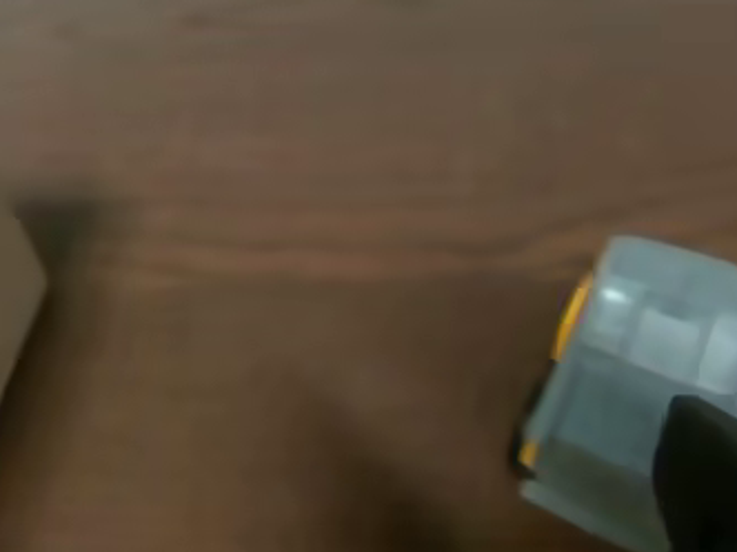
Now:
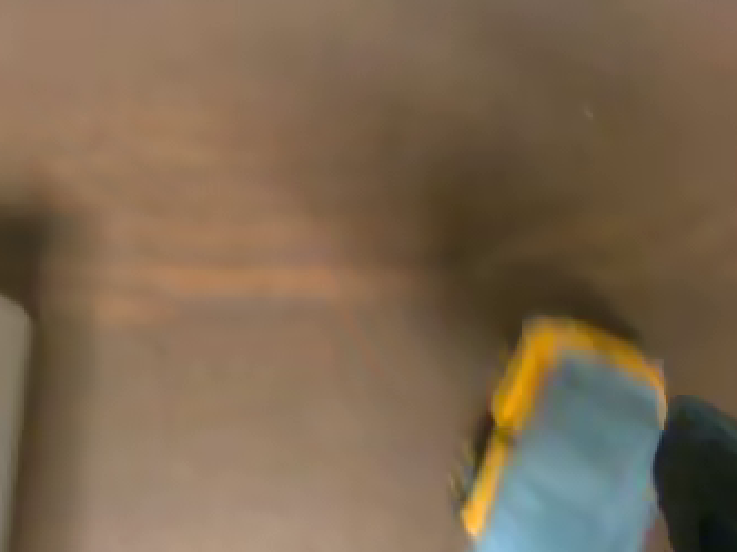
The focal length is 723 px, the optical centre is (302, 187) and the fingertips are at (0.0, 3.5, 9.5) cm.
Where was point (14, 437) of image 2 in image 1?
[4, 378]
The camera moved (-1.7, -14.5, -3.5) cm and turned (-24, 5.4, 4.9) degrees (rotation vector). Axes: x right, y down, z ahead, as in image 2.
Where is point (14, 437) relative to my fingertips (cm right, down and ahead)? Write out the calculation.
Same point in image 1: (4, 378)
Lens distortion: small
Without the rotation = (4, 378) rotated by (24, -5.4, -4.9) degrees = (-65, 100)
Disparity in y = 100 − 437 = -337 px
Pixels from centre = 100 − 187 = -87 px
Depth = (focal length × move down − pixels from centre × move ahead) / disparity = (723 × (-14.5) − (-87) × (-3.5)) / (-337) = (-10483.5 − 304.5) / (-337) = -10788 / (-337) = 32.0 cm
Right of the camera = (x − centre x) × depth / focal length = (14 − 302) × 32.0 / 723 = -12.7 cm
Down from the camera = (y − centre y) × depth / focal length = (437 − 187) × 32.0 / 723 = 11.1 cm
Offset = (right, down, depth) − fingertips = (-12.7, 11.1, 32.0) − (0.0, 3.5, 9.5) = (-12.7, 7.6, 22.5) cm
Is that point where the fingertips would close? no
